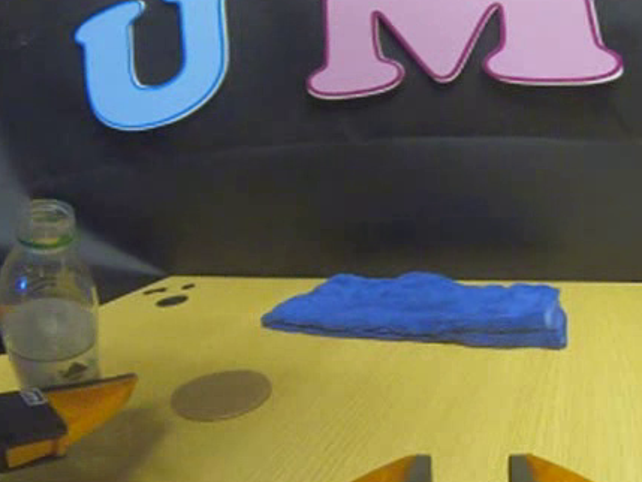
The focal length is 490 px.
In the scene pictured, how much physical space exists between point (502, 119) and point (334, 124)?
0.715ft

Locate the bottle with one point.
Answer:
[47, 295]

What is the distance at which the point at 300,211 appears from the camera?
700 millimetres

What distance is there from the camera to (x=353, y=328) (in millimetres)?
541

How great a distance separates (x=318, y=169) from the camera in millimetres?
661

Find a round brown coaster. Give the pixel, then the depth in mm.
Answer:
[222,395], 449 mm

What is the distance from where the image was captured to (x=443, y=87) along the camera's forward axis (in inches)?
21.62

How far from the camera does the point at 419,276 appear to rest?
631 millimetres

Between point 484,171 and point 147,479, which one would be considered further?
point 484,171

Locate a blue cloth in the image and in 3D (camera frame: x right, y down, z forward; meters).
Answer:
[416,310], at (0.108, 0.090, 0.532)

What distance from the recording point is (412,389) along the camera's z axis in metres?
0.406

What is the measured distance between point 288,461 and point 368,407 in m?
0.095

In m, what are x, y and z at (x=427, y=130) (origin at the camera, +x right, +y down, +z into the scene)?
(0.127, -0.159, 0.578)

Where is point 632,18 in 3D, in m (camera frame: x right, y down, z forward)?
(0.336, -0.318, 0.422)

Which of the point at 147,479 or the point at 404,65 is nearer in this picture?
the point at 147,479

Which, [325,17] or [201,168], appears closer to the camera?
[325,17]

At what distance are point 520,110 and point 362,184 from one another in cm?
23.5

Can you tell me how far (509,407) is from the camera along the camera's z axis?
34.3 cm

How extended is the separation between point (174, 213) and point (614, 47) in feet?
2.318

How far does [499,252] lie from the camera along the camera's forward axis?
0.605 metres
